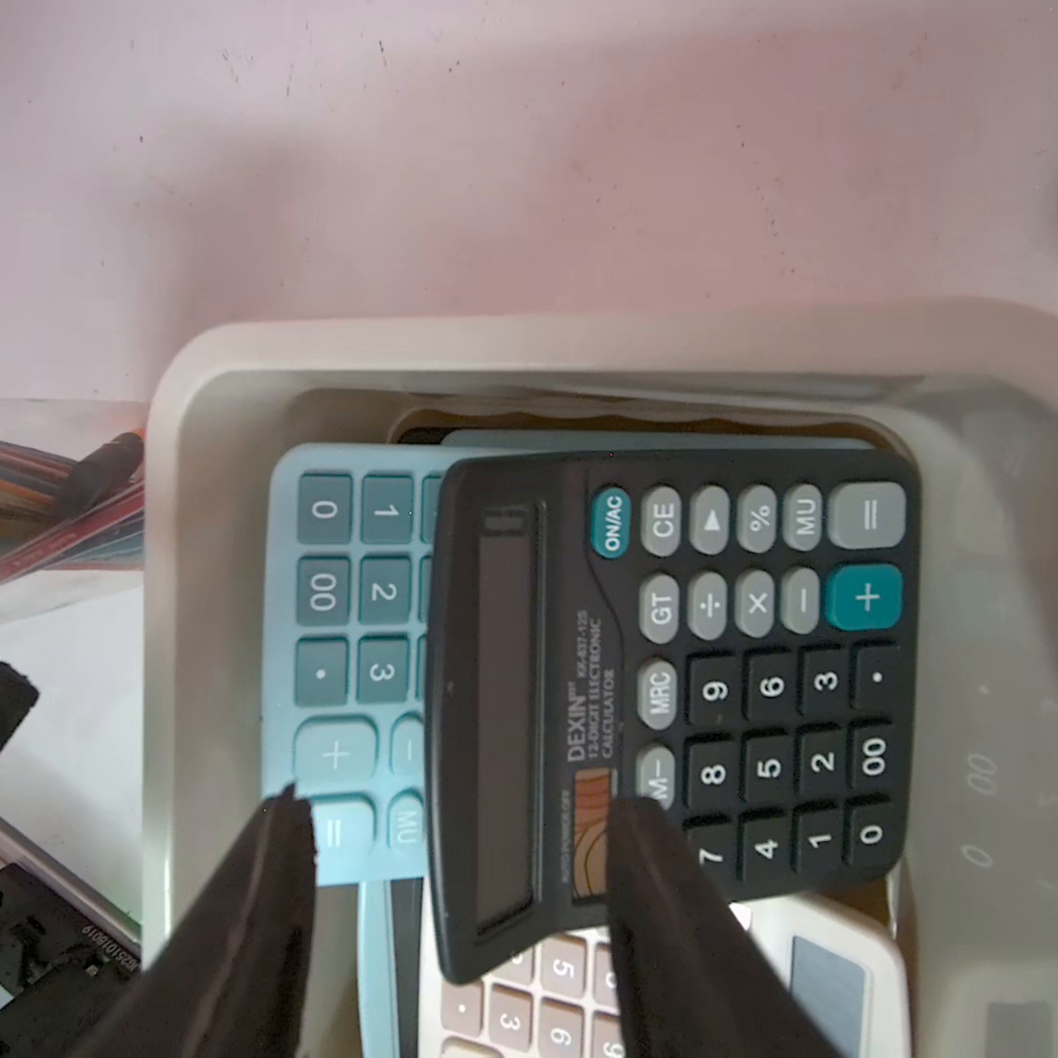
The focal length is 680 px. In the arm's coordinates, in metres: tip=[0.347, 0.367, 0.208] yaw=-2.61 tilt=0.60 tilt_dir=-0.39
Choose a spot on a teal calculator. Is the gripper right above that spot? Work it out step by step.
Teal calculator: pixel (337, 603)
Where the gripper would land: (591, 680)
Gap right in the image ~ -0.063 m
Gap up in the image ~ 0.014 m
Image right, in the arm's axes = (cos(yaw), sin(yaw)) = (cos(-2.61), sin(-2.61)) = (-0.862, -0.507)
Image up, in the arm's axes = (-sin(yaw), cos(yaw)) = (0.507, -0.862)
Move = gap right * image right + gap up * image up = -0.063 * (-0.862, -0.507) + 0.014 * (0.507, -0.862) = (0.061, 0.020) m
Target = tip + move = (0.347, 0.367) + (0.061, 0.020) = (0.408, 0.387) m
Distance to move = sqrt(0.061**2 + 0.020**2) = 0.064 m
Lined up (within 0.02 m)? 0.064 >= 0.02, so no
